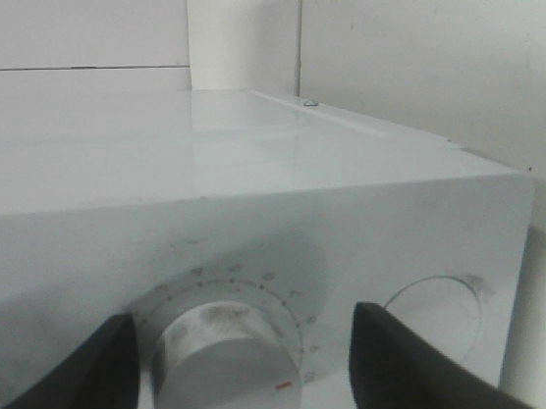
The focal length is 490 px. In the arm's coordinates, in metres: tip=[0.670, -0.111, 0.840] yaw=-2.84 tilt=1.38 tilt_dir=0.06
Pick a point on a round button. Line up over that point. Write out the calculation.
Round button: at (433, 314)
Spot straight below the gripper: (233, 344)
Offset right in the picture ≈ -0.005 m (as if seen from straight overhead; perspective puts the point's pixel right of the landing spot)
Offset up in the picture ≈ 0.003 m
Picture right, in the arm's axes = (cos(yaw), sin(yaw)) = (cos(-2.84), sin(-2.84)) = (-0.955, -0.297)
Picture up, in the arm's axes = (-sin(yaw), cos(yaw)) = (0.297, -0.955)
Move = offset right × picture right + offset up × picture up = -0.005 × (-0.955, -0.297) + 0.003 × (0.297, -0.955) = (0.006, -0.001) m
Target = tip + move = (0.670, -0.111) + (0.006, -0.001) = (0.676, -0.112) m
Length of the move = √(0.006² + (-0.001)²) = 0.006 m
Lined up already (within 0.02 m)? 0.006 < 0.02, so yes
